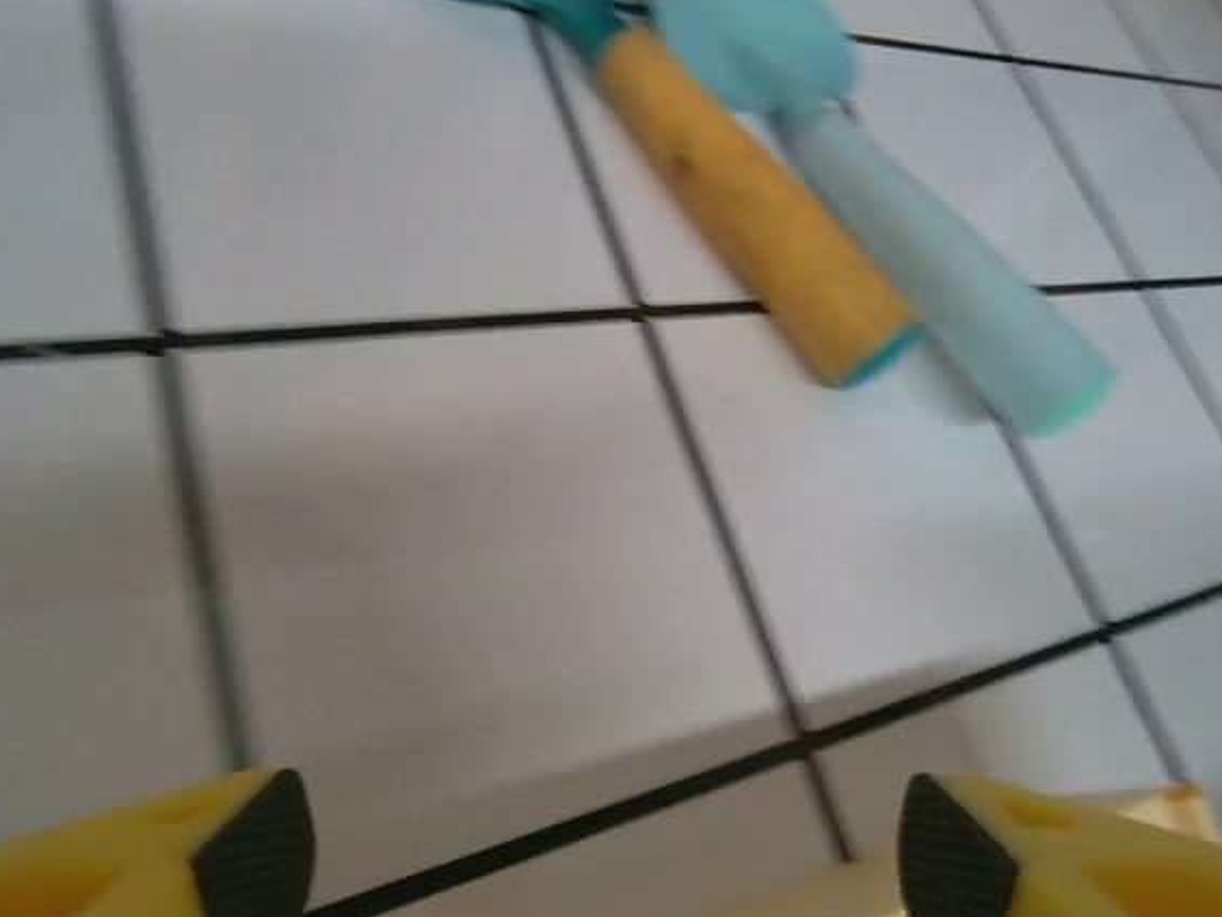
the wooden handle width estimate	2.3 cm
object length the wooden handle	10.0 cm
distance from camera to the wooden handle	19.3 cm
